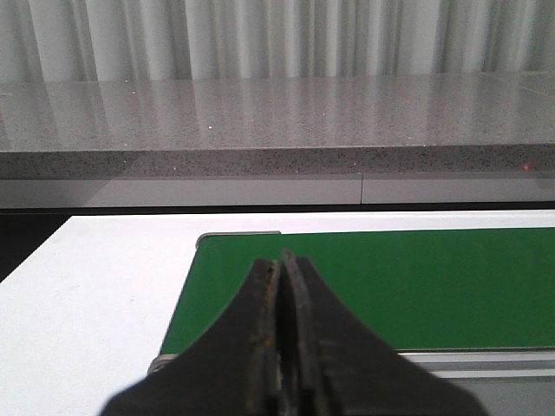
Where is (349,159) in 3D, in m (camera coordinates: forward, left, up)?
(0.577, -0.097, 0.041)

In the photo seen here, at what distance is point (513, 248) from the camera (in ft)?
1.233

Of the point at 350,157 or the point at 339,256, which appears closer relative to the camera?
the point at 339,256

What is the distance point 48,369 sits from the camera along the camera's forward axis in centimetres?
34.9

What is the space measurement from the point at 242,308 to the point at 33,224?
2.110 feet

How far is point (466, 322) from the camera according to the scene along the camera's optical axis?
29.1cm

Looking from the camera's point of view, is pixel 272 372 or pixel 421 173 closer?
pixel 272 372

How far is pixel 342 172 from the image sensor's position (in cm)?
58.6

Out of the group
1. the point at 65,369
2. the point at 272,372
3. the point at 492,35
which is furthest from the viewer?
the point at 492,35

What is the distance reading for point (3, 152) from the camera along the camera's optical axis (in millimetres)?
582

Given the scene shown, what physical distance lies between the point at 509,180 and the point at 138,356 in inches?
20.21

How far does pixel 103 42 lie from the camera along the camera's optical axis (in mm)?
1033

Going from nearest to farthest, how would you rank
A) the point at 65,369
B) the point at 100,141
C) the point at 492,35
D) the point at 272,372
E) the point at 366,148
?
the point at 272,372 < the point at 65,369 < the point at 366,148 < the point at 100,141 < the point at 492,35

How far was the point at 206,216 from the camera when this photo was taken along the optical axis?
23.69 inches

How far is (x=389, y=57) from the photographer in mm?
1044

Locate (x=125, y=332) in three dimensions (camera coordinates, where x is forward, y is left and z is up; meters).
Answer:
(0.388, 0.138, -0.128)

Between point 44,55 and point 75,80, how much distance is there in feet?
0.283

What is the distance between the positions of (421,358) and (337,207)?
35.6cm

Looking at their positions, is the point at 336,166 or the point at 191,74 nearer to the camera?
the point at 336,166

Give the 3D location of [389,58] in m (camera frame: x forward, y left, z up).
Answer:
(1.045, -0.271, 0.321)

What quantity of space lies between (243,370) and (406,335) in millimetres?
245

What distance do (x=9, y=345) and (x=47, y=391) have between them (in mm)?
75

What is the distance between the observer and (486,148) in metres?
0.568
